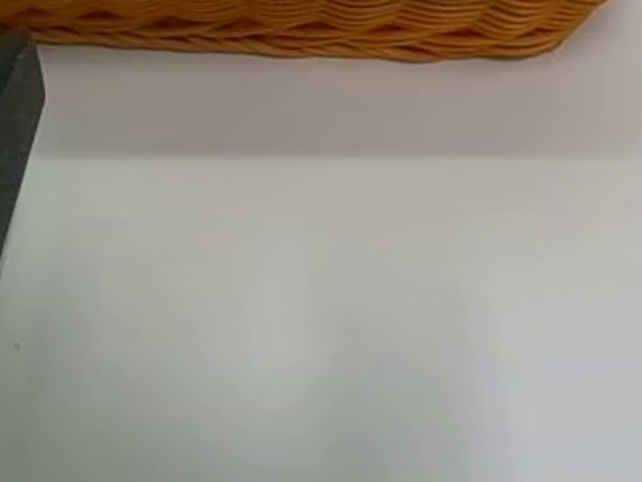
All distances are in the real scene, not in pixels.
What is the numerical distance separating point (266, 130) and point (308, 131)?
1.4cm

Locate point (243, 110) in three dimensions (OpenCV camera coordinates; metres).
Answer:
(-0.026, -0.044, 0.349)

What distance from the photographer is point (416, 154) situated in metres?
0.34

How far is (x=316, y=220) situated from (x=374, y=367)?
0.172 ft

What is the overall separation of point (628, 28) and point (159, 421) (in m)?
0.21

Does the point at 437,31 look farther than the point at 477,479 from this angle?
Yes

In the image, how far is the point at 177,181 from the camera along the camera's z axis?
13.11 inches

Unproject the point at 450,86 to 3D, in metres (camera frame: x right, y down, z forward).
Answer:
(0.044, -0.053, 0.356)

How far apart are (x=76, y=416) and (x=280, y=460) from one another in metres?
0.06

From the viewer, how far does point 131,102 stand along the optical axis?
350 mm

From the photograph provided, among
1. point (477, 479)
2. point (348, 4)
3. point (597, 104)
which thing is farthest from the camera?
point (597, 104)

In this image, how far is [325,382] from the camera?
11.64 inches

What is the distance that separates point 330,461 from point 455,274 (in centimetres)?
6.8

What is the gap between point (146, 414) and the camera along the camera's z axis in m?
0.29

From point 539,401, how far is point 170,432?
0.10 m

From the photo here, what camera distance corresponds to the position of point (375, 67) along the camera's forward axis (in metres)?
0.36

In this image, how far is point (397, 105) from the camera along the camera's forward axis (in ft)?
1.15

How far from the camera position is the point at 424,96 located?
0.35 m

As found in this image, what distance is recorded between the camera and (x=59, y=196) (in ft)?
1.08

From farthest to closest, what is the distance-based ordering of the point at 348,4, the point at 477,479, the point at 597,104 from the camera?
1. the point at 597,104
2. the point at 348,4
3. the point at 477,479

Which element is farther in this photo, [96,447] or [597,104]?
[597,104]

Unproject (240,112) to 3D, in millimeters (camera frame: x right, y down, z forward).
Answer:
(-27, -43, 348)
